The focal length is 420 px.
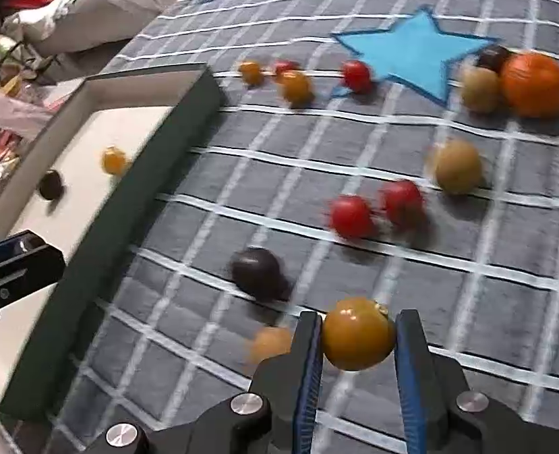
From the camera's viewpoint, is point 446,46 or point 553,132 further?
point 446,46

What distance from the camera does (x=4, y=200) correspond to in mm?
361

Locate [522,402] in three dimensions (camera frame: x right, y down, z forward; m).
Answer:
(0.092, 0.070, 0.131)

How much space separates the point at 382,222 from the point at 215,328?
0.334 ft

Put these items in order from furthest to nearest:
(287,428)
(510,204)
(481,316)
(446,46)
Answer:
(446,46)
(510,204)
(481,316)
(287,428)

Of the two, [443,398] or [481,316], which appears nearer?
[443,398]

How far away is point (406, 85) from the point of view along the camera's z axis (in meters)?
0.25

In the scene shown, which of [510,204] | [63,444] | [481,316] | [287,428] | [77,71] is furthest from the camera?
[77,71]

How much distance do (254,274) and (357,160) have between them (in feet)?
0.30

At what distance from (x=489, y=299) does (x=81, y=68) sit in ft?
9.08

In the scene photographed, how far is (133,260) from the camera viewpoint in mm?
263

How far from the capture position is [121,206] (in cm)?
26.3

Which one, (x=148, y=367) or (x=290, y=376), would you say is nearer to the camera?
(x=290, y=376)

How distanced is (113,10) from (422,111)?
181.8 cm

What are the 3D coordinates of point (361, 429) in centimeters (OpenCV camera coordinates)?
(3.1, 8.3, 15.4)

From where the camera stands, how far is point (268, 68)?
0.32 metres

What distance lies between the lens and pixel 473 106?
21.2 centimetres

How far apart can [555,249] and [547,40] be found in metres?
0.17

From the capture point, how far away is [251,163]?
10.49 inches

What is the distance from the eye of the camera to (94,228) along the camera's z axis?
248 millimetres

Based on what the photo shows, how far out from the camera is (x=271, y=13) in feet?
1.28

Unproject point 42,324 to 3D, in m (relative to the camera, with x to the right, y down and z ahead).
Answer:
(-0.150, 0.059, 0.223)

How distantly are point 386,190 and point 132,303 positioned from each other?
0.17 metres
